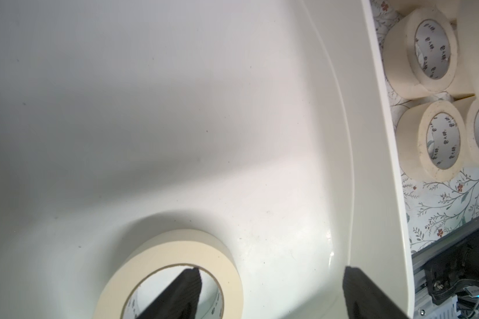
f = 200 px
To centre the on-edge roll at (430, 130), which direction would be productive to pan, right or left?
Right.
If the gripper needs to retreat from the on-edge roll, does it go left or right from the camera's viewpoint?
Left.
